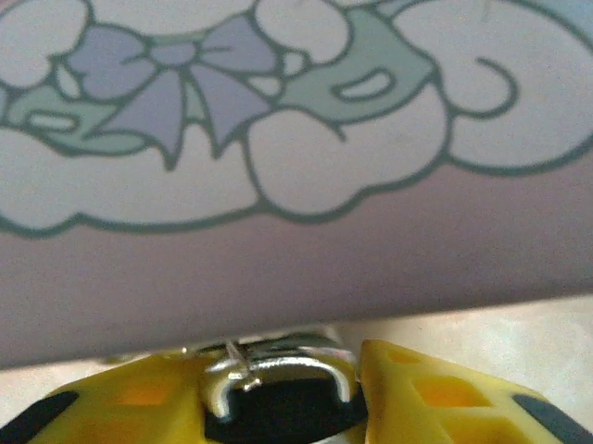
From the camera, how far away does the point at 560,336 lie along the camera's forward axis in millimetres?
98

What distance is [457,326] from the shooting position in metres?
0.099

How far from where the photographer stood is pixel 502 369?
3.76 inches

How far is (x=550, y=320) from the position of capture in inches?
3.91

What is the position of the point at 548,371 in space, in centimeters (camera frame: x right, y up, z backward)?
(6.9, -3.9, -9.5)

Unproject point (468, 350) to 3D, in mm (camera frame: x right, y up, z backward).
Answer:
(48, -34, -97)

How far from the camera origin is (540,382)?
9.5 centimetres

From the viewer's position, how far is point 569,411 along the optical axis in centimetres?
9.3

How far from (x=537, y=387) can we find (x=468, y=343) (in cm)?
2.0

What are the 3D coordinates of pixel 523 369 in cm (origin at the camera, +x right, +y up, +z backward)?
(6.2, -3.8, -9.6)

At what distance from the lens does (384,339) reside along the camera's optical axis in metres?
0.098

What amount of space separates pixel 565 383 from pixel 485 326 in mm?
24

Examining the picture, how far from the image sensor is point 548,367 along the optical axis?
9.6 centimetres

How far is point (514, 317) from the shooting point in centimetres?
10.0
